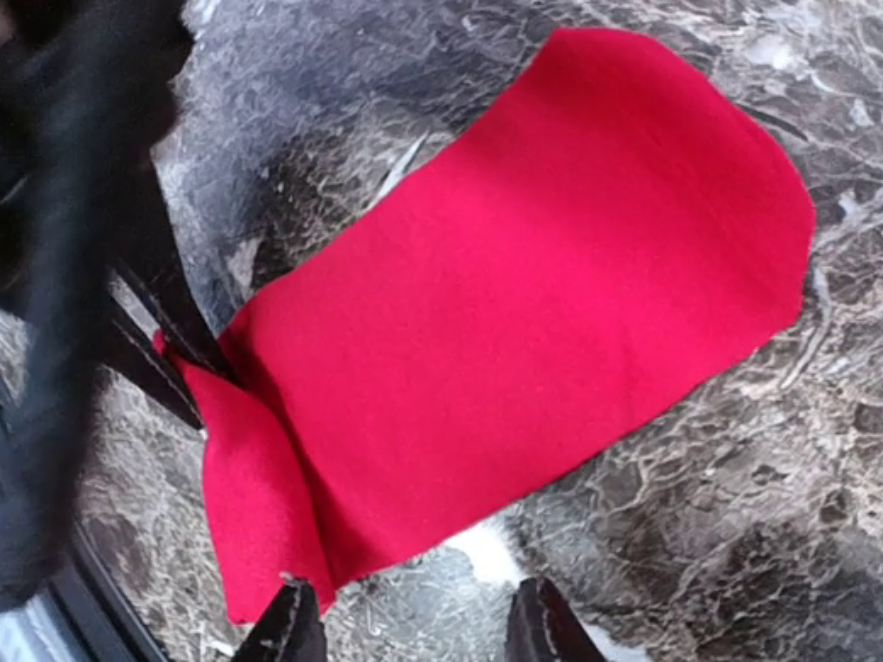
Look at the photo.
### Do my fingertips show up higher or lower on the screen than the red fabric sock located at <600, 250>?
The fingertips are lower in the frame.

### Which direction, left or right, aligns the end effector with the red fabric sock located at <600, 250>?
I'm going with right.

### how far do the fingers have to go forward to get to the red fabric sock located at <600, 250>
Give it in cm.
About 6.4 centimeters along the axis.

